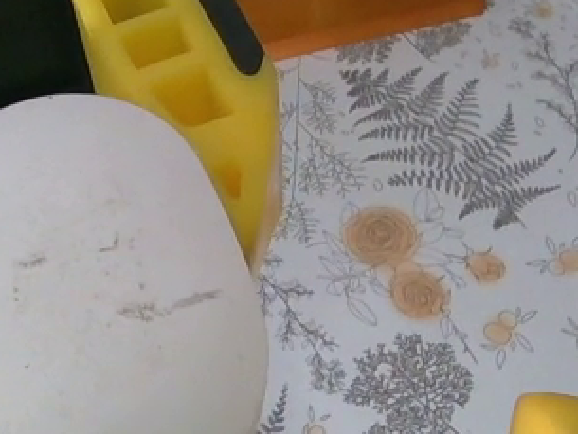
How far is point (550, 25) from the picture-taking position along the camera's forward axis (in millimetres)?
515

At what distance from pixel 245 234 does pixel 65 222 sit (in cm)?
2.8

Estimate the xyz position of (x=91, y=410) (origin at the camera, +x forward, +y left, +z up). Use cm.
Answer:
(8.2, 2.2, -2.1)

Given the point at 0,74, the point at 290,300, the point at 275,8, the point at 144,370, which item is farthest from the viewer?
the point at 275,8

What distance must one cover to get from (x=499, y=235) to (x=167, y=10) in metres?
0.32

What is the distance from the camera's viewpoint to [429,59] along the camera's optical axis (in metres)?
0.50

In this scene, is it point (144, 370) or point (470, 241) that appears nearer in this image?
point (144, 370)

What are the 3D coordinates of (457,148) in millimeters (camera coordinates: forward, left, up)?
(453, -101, 42)

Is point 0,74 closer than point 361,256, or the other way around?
point 0,74

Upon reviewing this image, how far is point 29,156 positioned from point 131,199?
0.02m

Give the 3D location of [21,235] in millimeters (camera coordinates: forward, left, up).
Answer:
(89, 33, -2)

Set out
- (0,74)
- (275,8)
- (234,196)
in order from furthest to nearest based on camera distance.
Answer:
(275,8)
(0,74)
(234,196)

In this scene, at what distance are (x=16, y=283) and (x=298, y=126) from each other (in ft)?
1.30

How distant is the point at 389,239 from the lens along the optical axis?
41.7 centimetres

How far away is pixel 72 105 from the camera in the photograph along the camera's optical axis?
10.1cm

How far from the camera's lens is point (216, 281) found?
0.09 m

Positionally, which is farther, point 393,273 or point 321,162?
point 321,162

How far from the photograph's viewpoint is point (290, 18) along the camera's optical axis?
1.696ft

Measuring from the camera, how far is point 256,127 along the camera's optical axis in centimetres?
11.5

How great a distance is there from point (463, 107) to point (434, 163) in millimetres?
51

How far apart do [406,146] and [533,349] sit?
0.471ft

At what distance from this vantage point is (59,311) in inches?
3.32

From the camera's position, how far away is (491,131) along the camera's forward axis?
1.509ft
